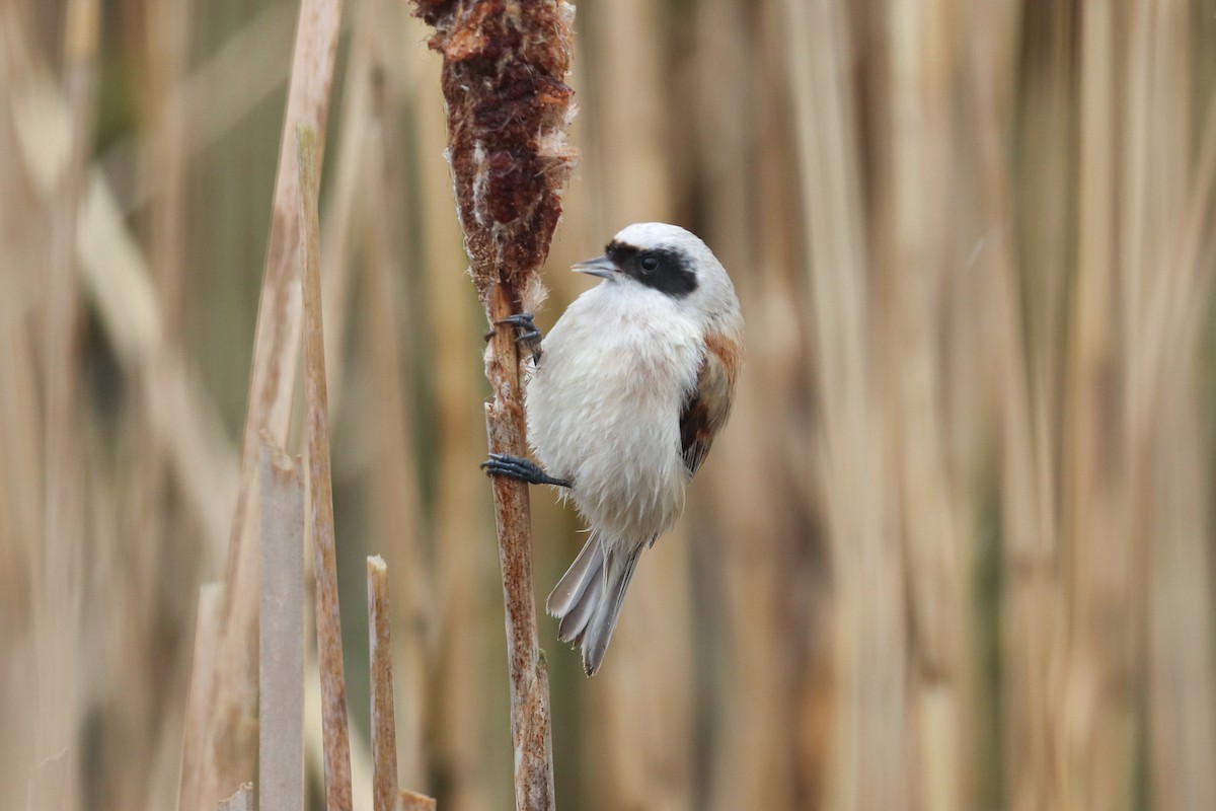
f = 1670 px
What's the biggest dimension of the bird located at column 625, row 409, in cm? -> 10.0 centimeters.
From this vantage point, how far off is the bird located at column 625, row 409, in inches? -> 14.3 inches.
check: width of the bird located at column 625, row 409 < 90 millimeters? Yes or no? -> Yes.
